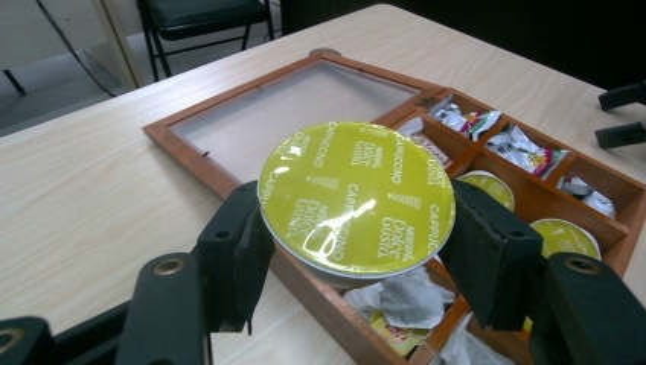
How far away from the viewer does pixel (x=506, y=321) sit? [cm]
7.3 cm
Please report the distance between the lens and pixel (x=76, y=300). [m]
0.231 m
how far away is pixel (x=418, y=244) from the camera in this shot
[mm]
78 mm
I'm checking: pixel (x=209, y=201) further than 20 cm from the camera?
yes
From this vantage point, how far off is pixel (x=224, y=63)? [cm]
45.5 cm
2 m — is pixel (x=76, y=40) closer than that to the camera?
yes
